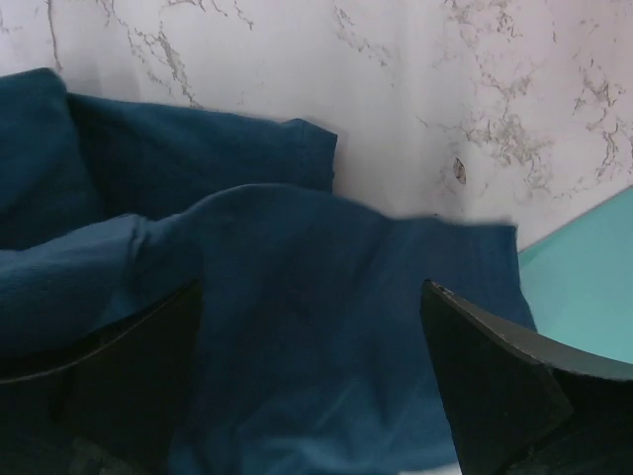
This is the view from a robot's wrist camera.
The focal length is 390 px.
The spot at pixel [426, 39] sits deeper in the scene than the spot at pixel [190, 336], by 2 inches.
The z-distance from the camera to the spot at pixel [454, 248] is 8 inches.
The z-distance from the camera to the spot at pixel [526, 161] is 8 inches.
In this photo, of the spot at pixel [46, 33] and the spot at pixel [499, 210], the more distant one is the spot at pixel [46, 33].
The spot at pixel [189, 347] sits 5 inches from the camera.
The real-world distance between the spot at pixel [190, 336] and the spot at pixel [454, 248] is approximately 5 inches.
